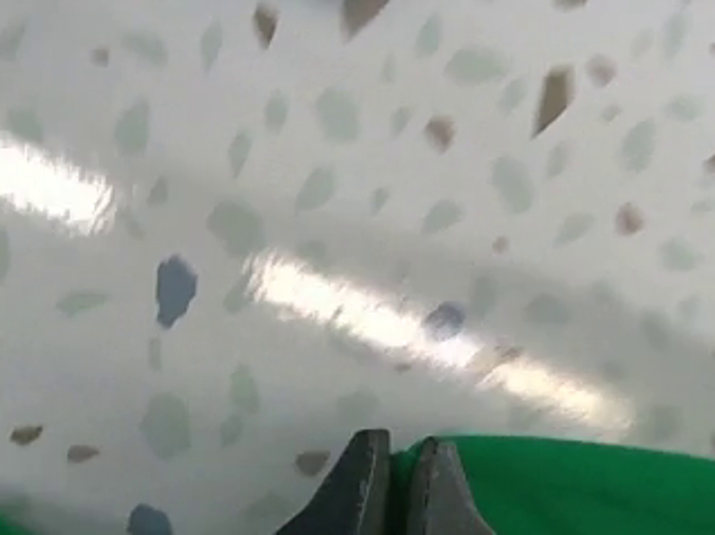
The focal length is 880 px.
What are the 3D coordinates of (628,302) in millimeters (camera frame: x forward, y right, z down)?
(316, 100, 13)

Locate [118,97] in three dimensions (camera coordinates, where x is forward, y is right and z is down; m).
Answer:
(0.282, -0.073, -0.052)

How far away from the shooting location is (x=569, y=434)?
306mm

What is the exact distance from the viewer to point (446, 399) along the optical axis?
0.297 metres

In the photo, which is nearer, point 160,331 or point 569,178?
point 160,331

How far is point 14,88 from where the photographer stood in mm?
276

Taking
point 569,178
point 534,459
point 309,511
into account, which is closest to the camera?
point 309,511

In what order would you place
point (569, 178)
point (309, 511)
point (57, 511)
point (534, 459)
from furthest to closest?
point (569, 178)
point (534, 459)
point (57, 511)
point (309, 511)

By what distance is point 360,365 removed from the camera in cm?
29.2

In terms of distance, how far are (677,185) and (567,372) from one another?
0.085 meters

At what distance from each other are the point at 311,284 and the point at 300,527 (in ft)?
0.628

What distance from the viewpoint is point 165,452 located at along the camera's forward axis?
27.6 centimetres

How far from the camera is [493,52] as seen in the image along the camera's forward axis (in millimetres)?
312

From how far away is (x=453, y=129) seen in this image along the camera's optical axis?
30.6 centimetres

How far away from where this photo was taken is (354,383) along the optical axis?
0.290m

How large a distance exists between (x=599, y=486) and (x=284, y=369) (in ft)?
0.378

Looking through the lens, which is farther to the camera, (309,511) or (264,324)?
(264,324)

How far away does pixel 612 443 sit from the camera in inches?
11.89

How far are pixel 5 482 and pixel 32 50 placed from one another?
12.9 cm

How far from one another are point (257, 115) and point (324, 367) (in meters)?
0.085

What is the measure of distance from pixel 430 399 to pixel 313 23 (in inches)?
5.17

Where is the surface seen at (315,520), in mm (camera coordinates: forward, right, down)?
(103, -5, 30)

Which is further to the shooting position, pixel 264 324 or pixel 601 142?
pixel 601 142
